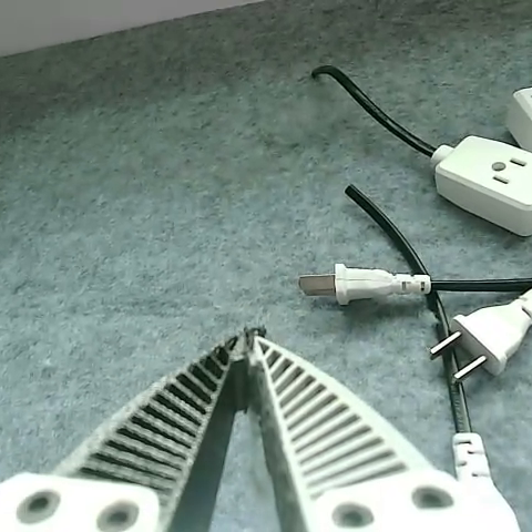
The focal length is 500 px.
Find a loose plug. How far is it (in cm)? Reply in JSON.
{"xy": [366, 287], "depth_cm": 20.2}
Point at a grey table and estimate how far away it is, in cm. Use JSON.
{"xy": [77, 221], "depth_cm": 30.2}
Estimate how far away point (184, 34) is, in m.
0.410
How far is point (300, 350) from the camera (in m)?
0.210
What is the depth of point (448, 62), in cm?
30.0
